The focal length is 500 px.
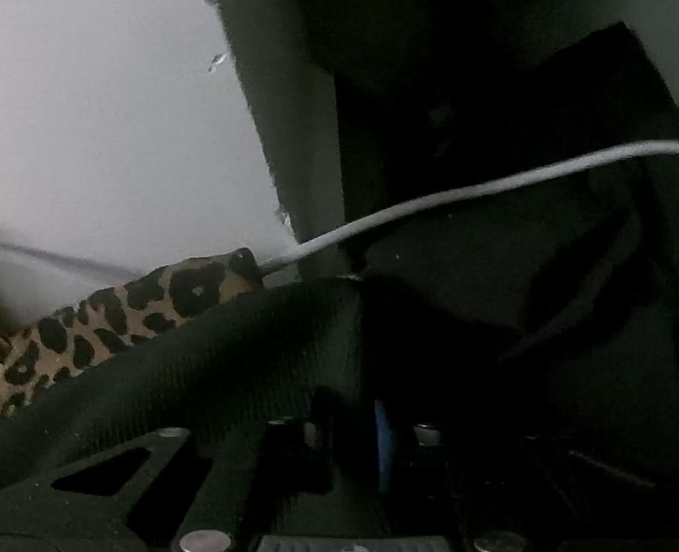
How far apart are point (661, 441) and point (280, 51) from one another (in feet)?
0.82

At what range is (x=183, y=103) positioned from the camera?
16.9 cm

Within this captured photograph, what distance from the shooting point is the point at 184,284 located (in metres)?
0.21

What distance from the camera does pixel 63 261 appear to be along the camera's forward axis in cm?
22.3

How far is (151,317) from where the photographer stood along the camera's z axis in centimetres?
20.8

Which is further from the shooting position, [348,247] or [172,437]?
[348,247]

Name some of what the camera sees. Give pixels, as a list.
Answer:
- thin white cable [564, 166]

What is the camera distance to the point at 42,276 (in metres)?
0.23

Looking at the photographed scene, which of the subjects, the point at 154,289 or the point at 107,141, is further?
the point at 154,289

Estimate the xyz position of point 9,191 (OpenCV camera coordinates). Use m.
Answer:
(-0.149, -0.038, 0.189)

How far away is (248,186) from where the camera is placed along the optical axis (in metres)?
0.20

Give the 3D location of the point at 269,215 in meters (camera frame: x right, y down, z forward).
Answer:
(-0.030, -0.026, 0.213)

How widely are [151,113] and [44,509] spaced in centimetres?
14.8

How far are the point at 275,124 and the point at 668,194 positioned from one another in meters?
0.20

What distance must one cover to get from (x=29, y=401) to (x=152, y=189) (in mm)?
131

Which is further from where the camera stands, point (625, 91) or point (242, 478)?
point (625, 91)

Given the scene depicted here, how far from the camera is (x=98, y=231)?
0.21m

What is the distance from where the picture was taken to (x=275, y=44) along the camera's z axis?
0.754ft
